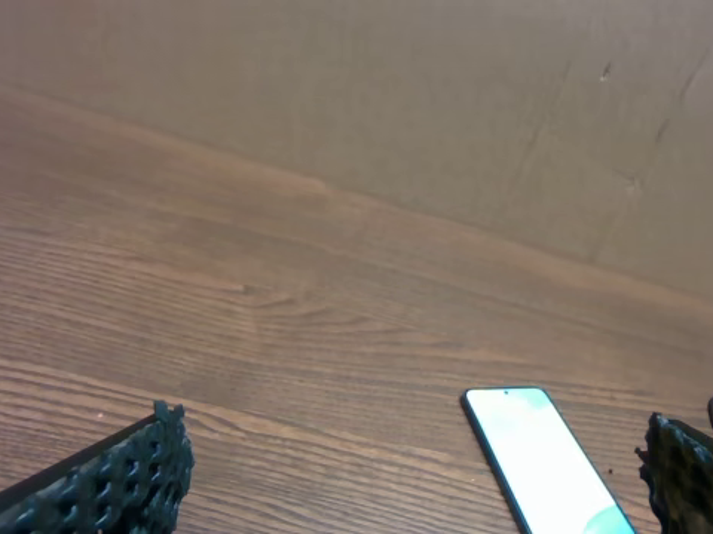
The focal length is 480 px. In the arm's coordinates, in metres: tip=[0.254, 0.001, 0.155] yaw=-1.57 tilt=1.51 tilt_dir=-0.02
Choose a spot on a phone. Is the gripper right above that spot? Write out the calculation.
Phone: pixel (560, 499)
Going straight down, the gripper lands: below the image
Error right in the image: about 0.149 m
Error up in the image: about 0.122 m
Image right, in the arm's axes = (cos(yaw), sin(yaw)) = (cos(-1.57), sin(-1.57)) = (0.001, -1.000)
Image up, in the arm's axes = (-sin(yaw), cos(yaw)) = (1.000, 0.001)
Move = error right * image right + error up * image up = 0.149 * (0.001, -1.000) + 0.122 * (1.000, 0.001) = (0.122, -0.149) m
New position = tip + move = (0.254, 0.001) + (0.122, -0.149) = (0.376, -0.148) m
Distance to move = sqrt(0.122^2 + (-0.149)^2) = 0.193 m
Lined up (within 0.02 m)? 0.193 >= 0.02, so no
